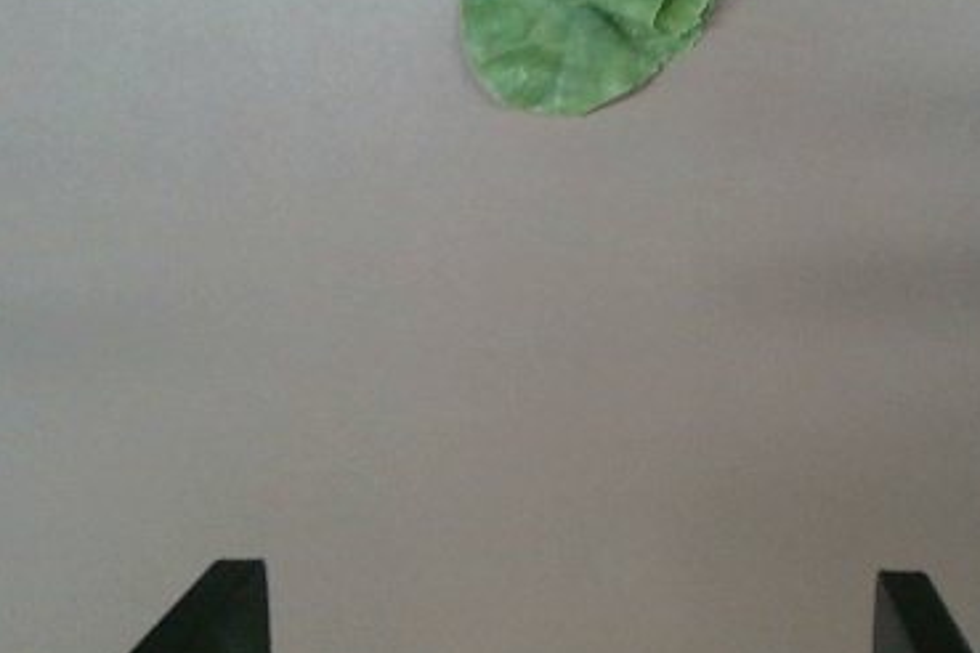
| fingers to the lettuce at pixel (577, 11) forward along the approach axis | 37.8 cm |
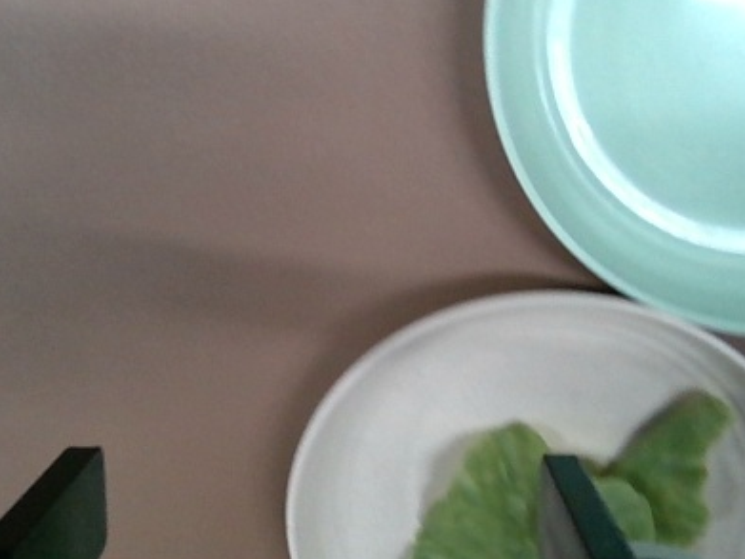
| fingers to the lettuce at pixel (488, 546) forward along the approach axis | 12.1 cm |
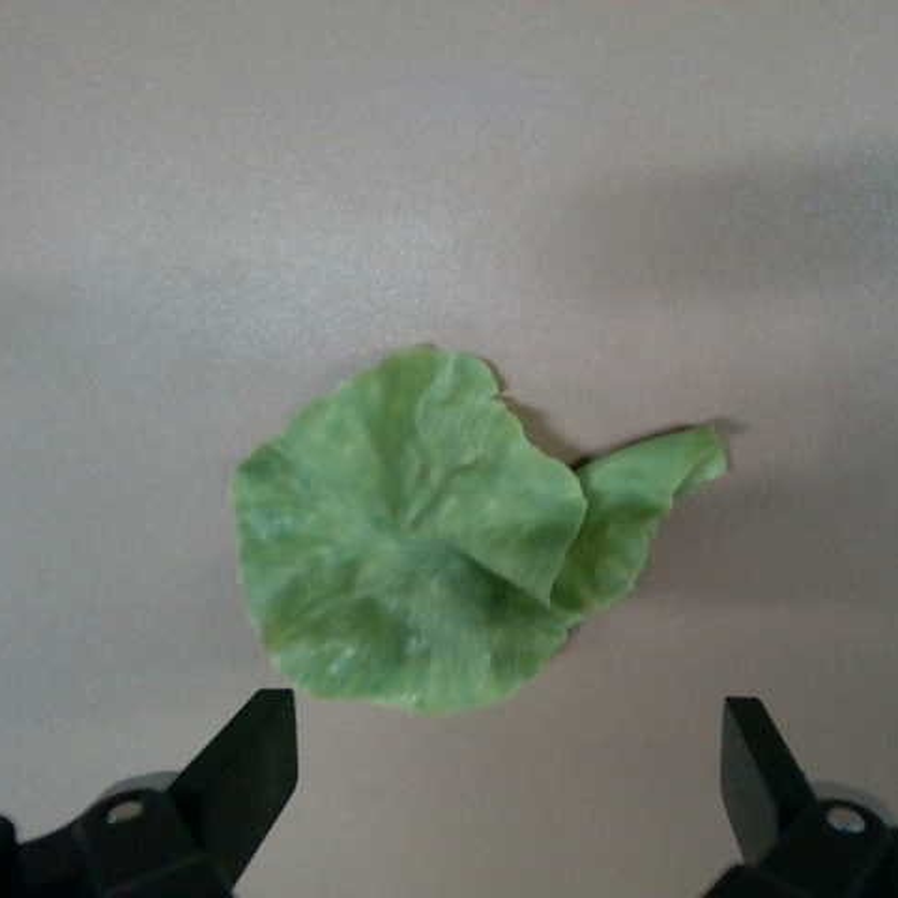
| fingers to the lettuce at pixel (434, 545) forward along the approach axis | 5.8 cm |
